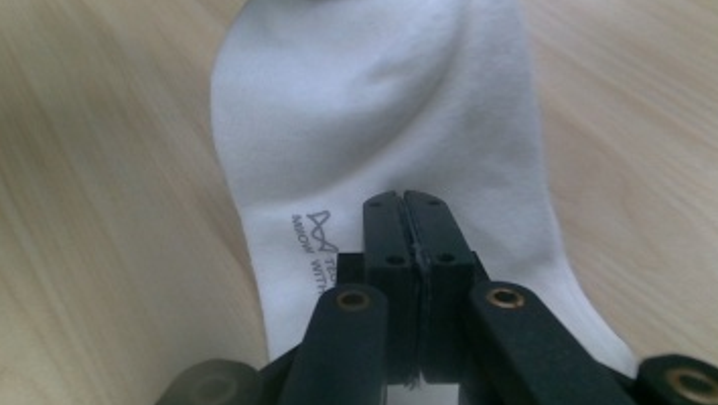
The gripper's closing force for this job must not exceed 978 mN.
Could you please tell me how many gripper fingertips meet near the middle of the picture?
There are two fingertips.

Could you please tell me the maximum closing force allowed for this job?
978 mN

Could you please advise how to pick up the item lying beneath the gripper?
Pinch a fold gently.

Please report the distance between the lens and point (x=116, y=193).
0.150 m

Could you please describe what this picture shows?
A black gripper is positioned over a pale piece of fabric with dark printing on it, lying on a light wood-grain surface.

